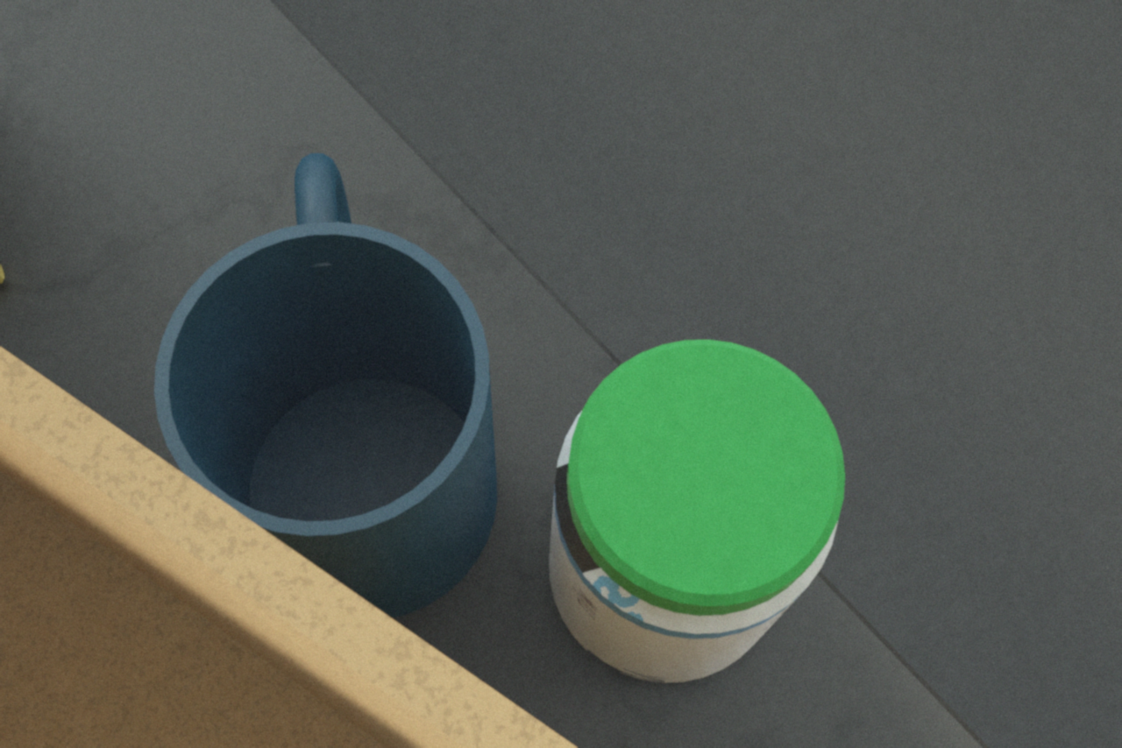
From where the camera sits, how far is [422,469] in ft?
1.317

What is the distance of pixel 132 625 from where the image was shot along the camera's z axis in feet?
1.266

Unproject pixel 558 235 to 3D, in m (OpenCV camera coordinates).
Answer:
(-0.002, -0.131, 1.354)

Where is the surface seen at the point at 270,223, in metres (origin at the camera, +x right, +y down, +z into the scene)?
(-0.087, -0.045, 0.430)

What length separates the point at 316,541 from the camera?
30.2 centimetres

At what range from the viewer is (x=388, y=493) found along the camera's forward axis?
1.309 feet

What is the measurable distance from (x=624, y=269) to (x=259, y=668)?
987 millimetres

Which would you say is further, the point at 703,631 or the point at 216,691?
the point at 216,691

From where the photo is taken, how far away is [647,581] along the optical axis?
29.2cm

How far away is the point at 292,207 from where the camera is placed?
43.3 cm

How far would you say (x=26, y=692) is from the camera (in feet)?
1.244

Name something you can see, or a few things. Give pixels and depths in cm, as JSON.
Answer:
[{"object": "mug", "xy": [338, 399], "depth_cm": 40.8}]

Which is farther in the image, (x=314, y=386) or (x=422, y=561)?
(x=314, y=386)

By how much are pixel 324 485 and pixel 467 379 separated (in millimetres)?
66

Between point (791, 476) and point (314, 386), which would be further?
point (314, 386)

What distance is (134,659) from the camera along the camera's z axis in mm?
383

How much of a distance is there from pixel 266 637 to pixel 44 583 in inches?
6.71

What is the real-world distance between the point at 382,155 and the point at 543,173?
0.945m
